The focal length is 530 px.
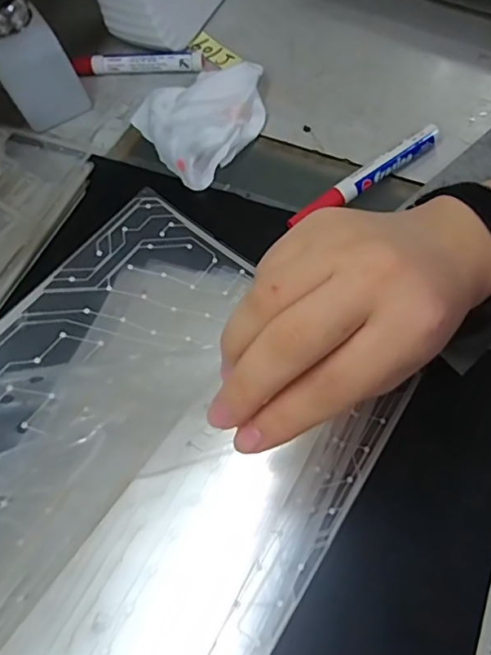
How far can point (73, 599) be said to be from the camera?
30.3 cm

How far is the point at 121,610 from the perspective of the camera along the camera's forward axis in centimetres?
29.6

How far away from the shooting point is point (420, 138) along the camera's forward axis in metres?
0.378

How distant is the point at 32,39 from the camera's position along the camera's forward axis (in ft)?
1.331

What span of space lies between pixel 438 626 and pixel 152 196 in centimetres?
29.5

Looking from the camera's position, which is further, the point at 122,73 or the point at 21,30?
the point at 122,73

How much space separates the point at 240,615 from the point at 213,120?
1.076 feet

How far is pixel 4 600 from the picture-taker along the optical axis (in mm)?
302

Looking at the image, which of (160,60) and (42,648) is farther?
(160,60)

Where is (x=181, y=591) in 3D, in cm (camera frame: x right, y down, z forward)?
(-2.7, 12.8, 29.5)

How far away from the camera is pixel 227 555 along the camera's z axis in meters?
0.299

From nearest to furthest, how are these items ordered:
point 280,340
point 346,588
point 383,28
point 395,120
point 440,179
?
1. point 280,340
2. point 346,588
3. point 440,179
4. point 395,120
5. point 383,28

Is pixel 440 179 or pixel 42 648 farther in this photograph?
pixel 440 179

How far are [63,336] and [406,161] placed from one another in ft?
0.869

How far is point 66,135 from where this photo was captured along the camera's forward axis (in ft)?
1.494

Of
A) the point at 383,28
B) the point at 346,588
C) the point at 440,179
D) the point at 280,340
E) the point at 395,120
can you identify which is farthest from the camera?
the point at 383,28

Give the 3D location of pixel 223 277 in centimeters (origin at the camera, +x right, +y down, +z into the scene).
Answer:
(-1.1, -3.7, 36.4)

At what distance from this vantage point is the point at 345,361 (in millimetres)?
191

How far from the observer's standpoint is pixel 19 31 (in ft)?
1.311

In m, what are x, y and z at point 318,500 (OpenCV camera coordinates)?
(0.043, 0.090, 0.302)

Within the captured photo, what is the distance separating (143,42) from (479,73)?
0.301 meters

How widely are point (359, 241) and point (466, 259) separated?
2.52 inches

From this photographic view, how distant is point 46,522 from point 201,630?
0.312 feet
